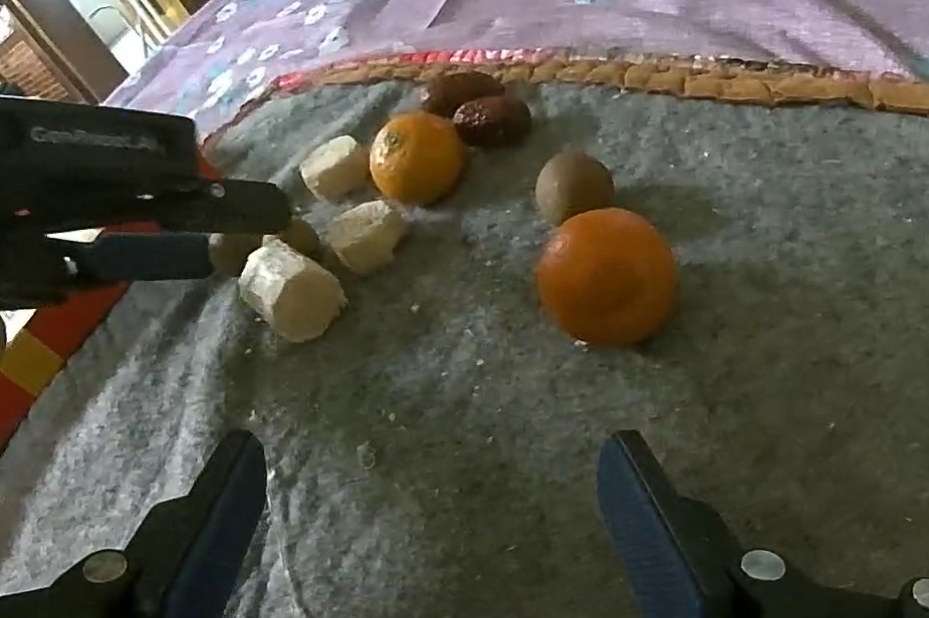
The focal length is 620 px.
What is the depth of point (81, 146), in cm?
12.8
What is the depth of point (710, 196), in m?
0.169
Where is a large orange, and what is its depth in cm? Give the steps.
Position in the image: (604, 271)
Edges: (535, 276), (676, 276)
Apparent span = 676 - 535 = 141 px
Real span: about 3.4 cm
Distance = focal length * real span / apparent span = 620 * 3.4 / 141 = 15.0 cm
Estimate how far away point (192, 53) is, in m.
0.511
